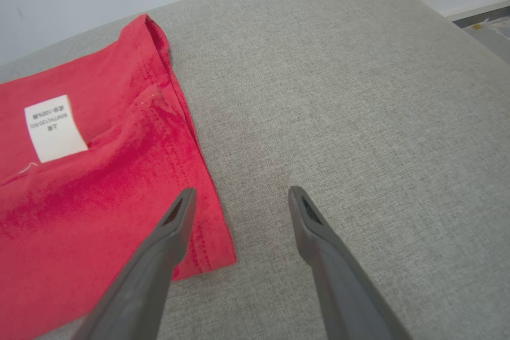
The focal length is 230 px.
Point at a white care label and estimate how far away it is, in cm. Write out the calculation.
Position in the image: (57, 140)
Edge pixels: (45, 101), (63, 156)
Size in the image = √((63 − 45)² + (156 − 101)²) = 58 px
Real size ≈ 3.2 cm
Depth = focal length × real size / size in the image = 230 × 3.2 / 58 = 12.7 cm
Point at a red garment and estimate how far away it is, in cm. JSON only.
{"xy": [51, 221], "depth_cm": 14.0}
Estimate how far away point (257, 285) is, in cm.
11.8
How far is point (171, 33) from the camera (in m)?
0.23
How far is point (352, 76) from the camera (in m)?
0.17
